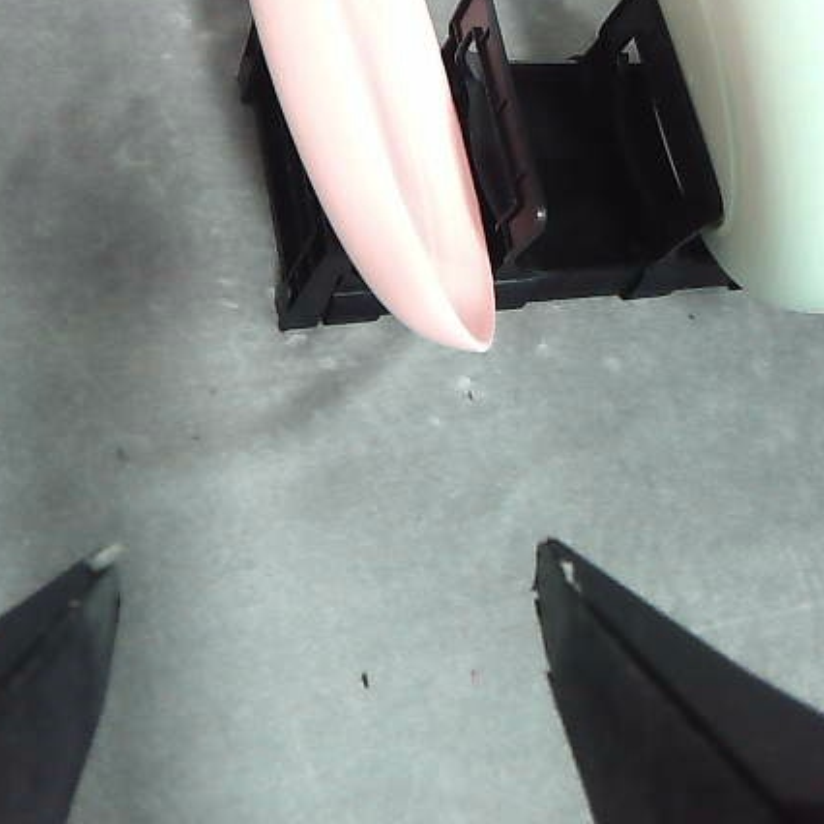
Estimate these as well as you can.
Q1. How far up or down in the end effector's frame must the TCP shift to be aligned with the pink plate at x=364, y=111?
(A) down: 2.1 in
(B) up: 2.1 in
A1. (B)

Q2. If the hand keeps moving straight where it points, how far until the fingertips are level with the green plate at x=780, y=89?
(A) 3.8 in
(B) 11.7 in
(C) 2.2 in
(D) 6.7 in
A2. (D)

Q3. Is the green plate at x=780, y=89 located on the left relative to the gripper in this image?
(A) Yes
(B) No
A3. (B)

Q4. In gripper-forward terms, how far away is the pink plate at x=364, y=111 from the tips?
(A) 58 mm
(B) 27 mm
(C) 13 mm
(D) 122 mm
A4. (D)

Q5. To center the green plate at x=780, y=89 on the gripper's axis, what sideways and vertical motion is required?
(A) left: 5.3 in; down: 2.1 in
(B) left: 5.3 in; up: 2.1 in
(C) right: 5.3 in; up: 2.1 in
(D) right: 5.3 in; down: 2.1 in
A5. (C)

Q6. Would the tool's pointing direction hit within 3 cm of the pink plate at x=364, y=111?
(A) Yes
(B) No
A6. (B)

